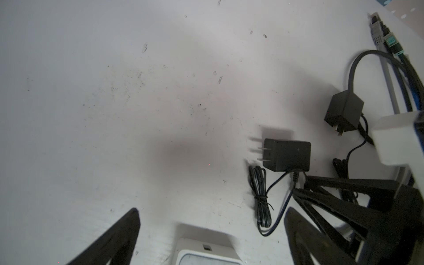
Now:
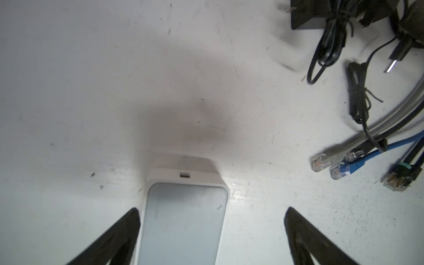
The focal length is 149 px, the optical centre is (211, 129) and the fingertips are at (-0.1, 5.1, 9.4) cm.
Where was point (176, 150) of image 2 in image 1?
[200, 222]
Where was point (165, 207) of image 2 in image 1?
out of view
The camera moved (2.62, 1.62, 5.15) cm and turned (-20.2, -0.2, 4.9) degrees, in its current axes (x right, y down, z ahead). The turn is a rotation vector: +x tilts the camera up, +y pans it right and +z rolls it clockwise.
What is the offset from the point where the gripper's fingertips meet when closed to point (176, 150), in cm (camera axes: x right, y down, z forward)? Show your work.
Match in image 1: (200, 222)
Lens distortion: small
Corrected for the turn = (200, 222) rotated by (20.2, 0.2, -4.9) degrees = (207, 161)
Parallax in x = 207 - 176 = 31 px
Pixels from centre = 207 - 211 = -4 px
Depth = (focal length * move right - pixels from centre * move ahead) / parallax = (149 * 2.62 - (-4) * 5.15) / 31 = (390.38 - (-20.6)) / 31 = 410.98 / 31 = 13.3 cm
Right of the camera = (x - centre x) * depth / focal length = (176 - 211) * 13.3 / 149 = -3.1 cm
Down from the camera = (y - centre y) * depth / focal length = (150 - 129) * 13.3 / 149 = 1.9 cm
Offset = (right, down, depth) - fingertips = (-3.1, 1.9, 13.3) - (-0.1, 5.1, 9.4) = (-3.0, -3.2, 3.9) cm
Between the fingers? no
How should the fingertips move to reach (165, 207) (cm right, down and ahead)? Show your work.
Match in image 1: out of view, so can't triangulate
Depth by eye ~ 11.6 cm
Right of the camera ~ -3.5 cm
Down from the camera ~ 5.7 cm
Offset = (right, down, depth) - fingertips = (-3.5, 5.7, 11.6) - (-0.1, 5.1, 9.4) = (-3.4, 0.6, 2.2) cm
Between the fingers? no
